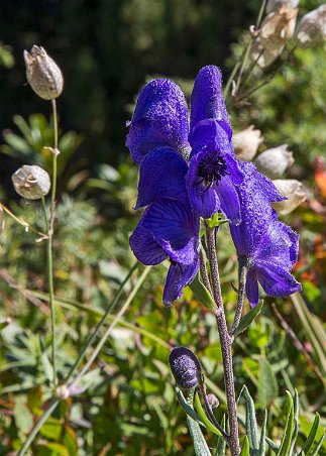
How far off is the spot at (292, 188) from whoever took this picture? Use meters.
~0.36 meters
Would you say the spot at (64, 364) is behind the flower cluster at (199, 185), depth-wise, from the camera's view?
Yes
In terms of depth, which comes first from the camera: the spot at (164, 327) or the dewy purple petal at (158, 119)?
The dewy purple petal at (158, 119)
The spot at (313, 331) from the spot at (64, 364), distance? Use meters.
~0.09 meters
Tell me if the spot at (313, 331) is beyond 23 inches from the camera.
No
